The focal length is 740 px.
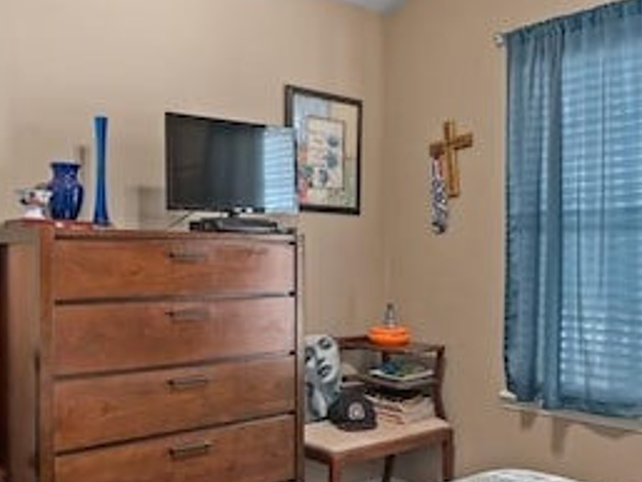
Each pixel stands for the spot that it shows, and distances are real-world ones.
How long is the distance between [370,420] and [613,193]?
1372 mm

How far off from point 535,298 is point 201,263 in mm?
1345

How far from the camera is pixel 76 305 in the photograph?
225 centimetres

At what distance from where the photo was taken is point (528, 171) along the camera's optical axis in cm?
301

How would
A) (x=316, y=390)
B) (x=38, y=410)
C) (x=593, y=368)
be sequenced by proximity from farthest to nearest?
(x=316, y=390) > (x=593, y=368) > (x=38, y=410)

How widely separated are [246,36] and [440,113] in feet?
3.13

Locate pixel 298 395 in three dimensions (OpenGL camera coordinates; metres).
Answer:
(-0.08, -0.58, -2.76)

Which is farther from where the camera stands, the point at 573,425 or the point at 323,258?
the point at 323,258

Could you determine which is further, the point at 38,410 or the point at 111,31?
the point at 111,31

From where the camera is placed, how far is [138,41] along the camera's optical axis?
9.69 feet

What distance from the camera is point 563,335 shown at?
2.84m

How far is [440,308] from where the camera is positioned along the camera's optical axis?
3440mm

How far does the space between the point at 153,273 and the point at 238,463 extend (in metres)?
0.74

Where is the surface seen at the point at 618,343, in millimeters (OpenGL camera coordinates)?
(1107, -382, -2678)

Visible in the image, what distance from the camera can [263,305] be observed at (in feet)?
8.82

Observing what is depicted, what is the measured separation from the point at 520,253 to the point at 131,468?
171cm

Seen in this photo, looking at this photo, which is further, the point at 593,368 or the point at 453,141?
the point at 453,141

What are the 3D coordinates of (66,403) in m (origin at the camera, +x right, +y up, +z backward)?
(-0.75, -0.48, -2.22)

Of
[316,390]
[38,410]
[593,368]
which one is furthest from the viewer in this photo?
[316,390]

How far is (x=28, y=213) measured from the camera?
8.03 feet

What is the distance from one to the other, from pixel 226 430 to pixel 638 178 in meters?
1.73

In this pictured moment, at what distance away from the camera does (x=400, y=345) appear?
3392 mm

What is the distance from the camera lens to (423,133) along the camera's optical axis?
3.56 meters
